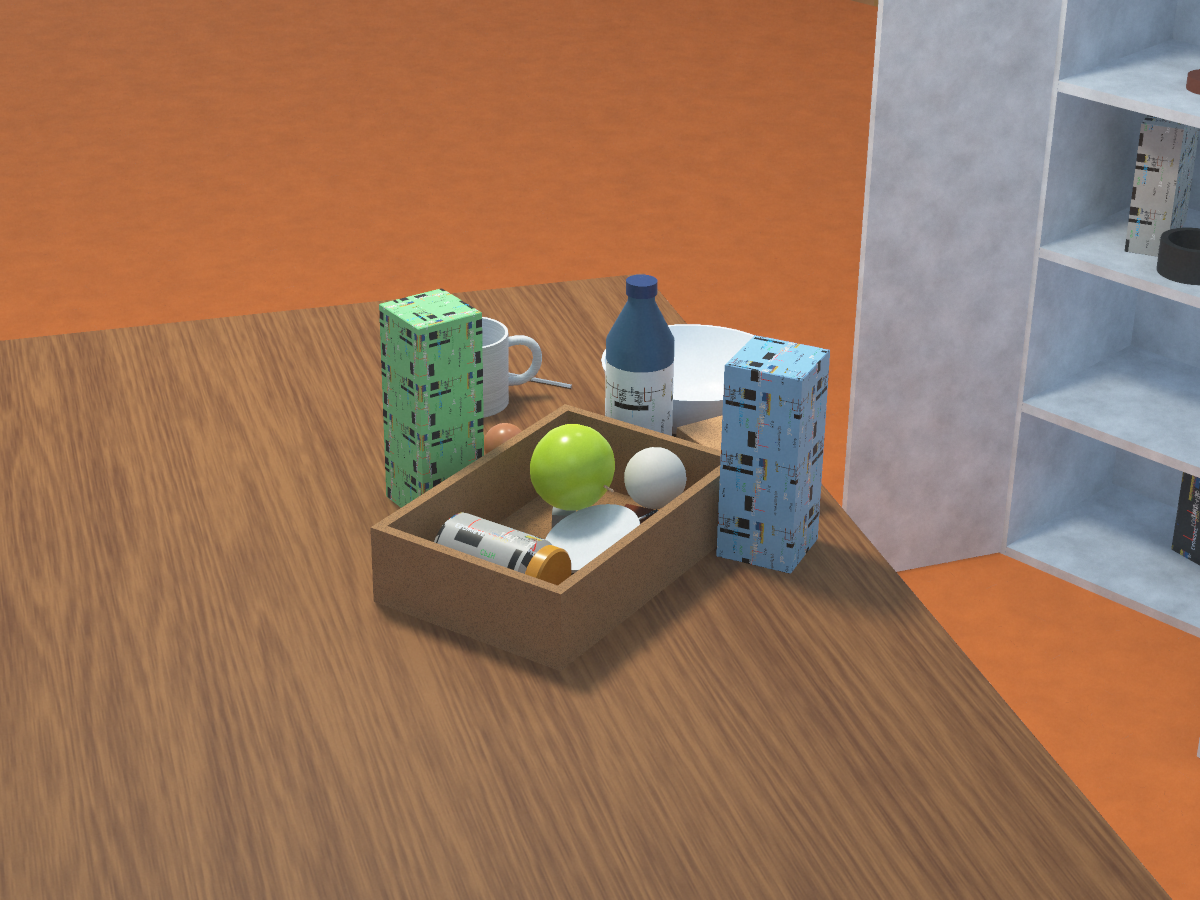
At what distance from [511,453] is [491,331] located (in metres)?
0.286

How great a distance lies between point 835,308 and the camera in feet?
13.634

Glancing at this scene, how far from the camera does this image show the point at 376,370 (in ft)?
7.624

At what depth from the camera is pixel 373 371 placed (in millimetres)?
2322

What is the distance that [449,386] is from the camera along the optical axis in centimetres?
197.0

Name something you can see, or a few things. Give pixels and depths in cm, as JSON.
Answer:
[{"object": "ball", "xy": [654, 477], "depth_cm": 193.4}, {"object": "box", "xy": [772, 452], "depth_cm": 189.8}]

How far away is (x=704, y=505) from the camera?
1942mm

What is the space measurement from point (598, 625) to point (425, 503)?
0.198 m

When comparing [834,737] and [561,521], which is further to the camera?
[561,521]

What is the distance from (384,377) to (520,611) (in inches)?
12.65

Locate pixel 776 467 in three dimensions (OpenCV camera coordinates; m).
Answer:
(0.157, 0.016, 1.903)

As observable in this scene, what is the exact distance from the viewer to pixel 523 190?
4726 mm

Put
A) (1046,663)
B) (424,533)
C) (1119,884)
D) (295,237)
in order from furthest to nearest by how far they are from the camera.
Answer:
(295,237)
(1046,663)
(424,533)
(1119,884)

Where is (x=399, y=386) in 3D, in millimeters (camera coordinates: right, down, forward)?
(-186, -59, 1983)

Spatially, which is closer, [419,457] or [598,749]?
[598,749]

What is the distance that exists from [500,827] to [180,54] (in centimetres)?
434.7

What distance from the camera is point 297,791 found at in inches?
64.55

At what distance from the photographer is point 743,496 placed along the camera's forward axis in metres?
1.930
